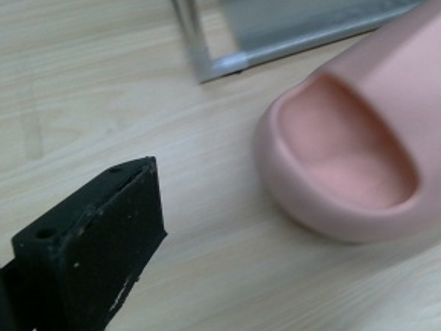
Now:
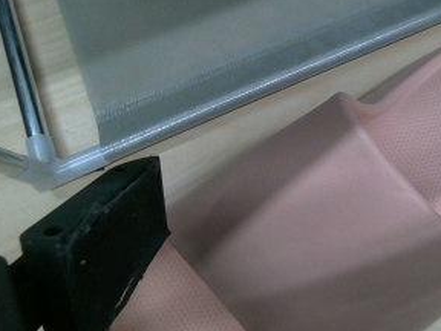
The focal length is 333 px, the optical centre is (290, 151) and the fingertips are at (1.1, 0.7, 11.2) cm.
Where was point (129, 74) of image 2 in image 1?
[260, 13]
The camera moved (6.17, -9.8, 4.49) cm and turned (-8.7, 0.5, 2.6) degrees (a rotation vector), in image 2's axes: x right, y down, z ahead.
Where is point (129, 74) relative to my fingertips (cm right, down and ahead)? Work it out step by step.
Same point in image 1: (260, 13)
Lens distortion: small
Without the rotation = (260, 13) rotated by (8.7, -0.5, -2.6) degrees = (247, -49)
Parallax in y = -49 - 74 = -123 px
Pixels from centre = -49 - 151 = -200 px
Depth = (focal length * move down - pixels from centre * move ahead) / parallax = (333 * (-9.8) - (-200) * 4.49) / (-123) = (-3263.4 - (-898)) / (-123) = -2365.4 / (-123) = 19.2 cm
Right of the camera = (x - centre x) * depth / focal length = (129 - 290) * 19.2 / 333 = -9.3 cm
Down from the camera = (y - centre y) * depth / focal length = (74 - 151) * 19.2 / 333 = -4.4 cm
From the fingertips = (right, down, depth) - fingertips = (-9.3, -4.4, 19.2) - (1.1, 0.7, 11.2) = (-10.4, -5.1, 8.0) cm
Between the fingers? no
